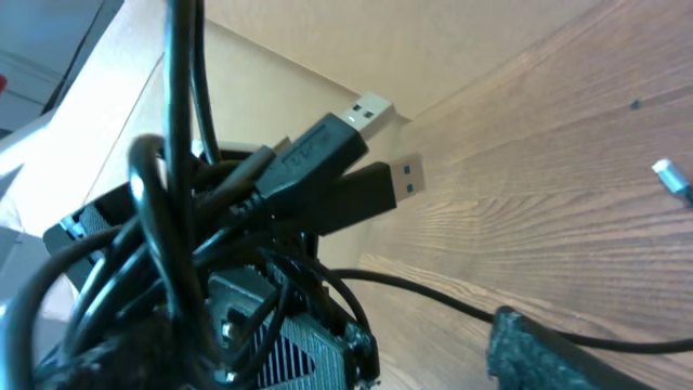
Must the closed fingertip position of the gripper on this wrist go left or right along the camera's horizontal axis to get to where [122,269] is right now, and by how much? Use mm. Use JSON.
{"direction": "left", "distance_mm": 59}

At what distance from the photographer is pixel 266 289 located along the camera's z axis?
14.9 cm

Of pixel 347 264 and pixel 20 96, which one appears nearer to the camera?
pixel 347 264

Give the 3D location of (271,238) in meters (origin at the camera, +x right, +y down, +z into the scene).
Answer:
(-0.025, 0.016, 0.124)

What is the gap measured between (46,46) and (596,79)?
4.55 m

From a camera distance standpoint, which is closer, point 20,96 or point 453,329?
point 453,329

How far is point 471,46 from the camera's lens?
60.1 centimetres

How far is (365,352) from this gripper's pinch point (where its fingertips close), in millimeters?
36

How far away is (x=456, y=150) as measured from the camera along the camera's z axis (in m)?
0.66

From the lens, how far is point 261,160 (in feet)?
0.41

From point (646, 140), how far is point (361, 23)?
1.636 feet

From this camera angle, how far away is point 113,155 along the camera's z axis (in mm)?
880

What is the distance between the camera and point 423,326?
1.803 ft

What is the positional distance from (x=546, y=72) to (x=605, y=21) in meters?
0.09

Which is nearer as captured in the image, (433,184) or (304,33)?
(433,184)

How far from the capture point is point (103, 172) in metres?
0.87

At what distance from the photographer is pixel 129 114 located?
897mm

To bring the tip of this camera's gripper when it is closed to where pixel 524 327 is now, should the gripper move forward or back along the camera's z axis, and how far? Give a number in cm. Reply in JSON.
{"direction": "back", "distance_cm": 1.7}

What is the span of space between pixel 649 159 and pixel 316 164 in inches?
13.27

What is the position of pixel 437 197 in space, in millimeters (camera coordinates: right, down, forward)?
(176, 8, 656)

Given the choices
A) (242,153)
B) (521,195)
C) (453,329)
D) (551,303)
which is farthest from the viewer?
(453,329)

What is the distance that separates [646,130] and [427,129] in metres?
0.53

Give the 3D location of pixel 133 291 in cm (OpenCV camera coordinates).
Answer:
(-5.7, 2.7, 9.5)

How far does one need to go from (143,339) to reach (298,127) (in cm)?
94.1

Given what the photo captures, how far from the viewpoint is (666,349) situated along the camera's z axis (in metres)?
0.25

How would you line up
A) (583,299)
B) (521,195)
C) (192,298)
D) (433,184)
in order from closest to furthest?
(192,298) → (583,299) → (521,195) → (433,184)

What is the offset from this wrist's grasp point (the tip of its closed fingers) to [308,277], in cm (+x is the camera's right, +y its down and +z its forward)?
(-1.4, -0.2, 4.3)
